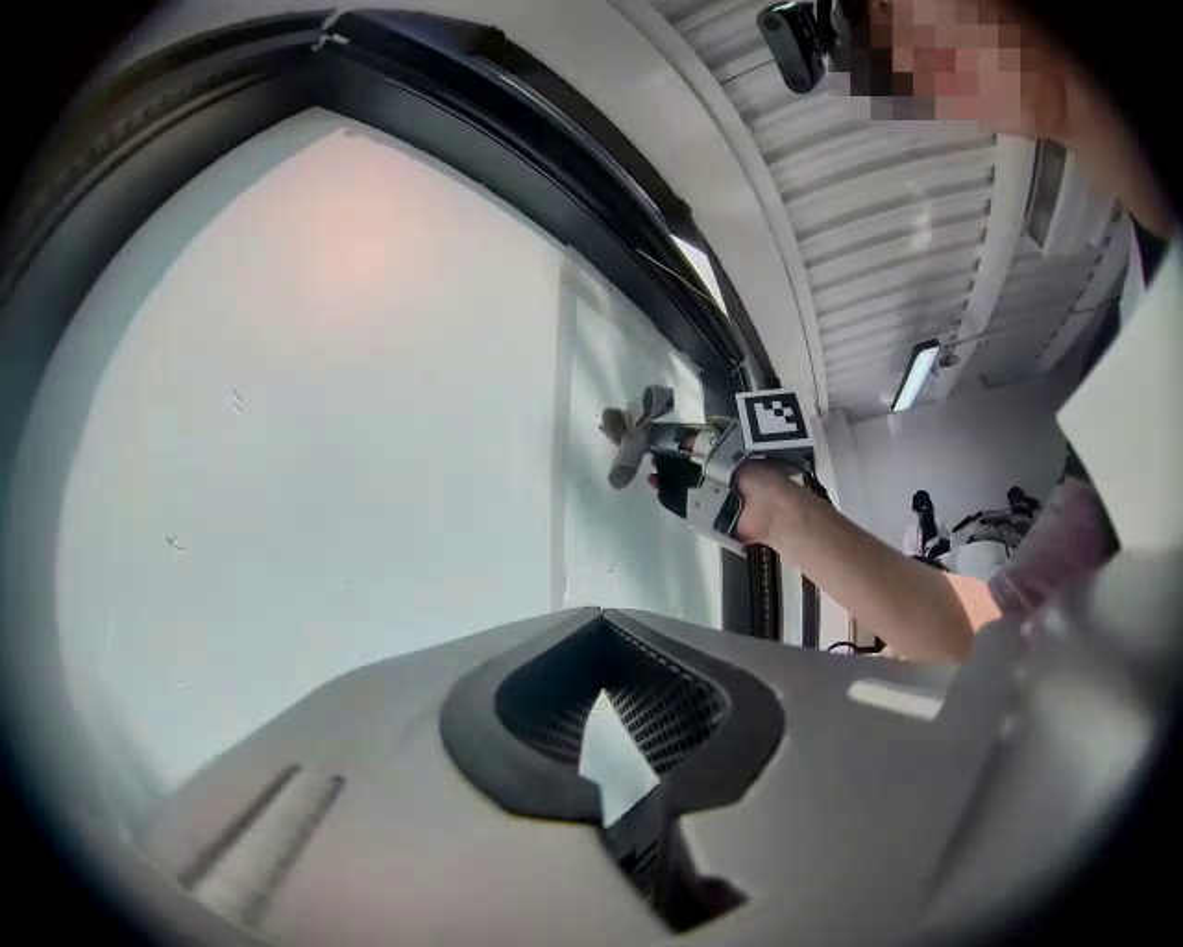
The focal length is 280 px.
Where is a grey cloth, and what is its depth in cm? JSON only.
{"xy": [625, 426], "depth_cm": 29.8}
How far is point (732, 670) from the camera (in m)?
0.06
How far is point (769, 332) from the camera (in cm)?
149.2
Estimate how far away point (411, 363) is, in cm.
16.8
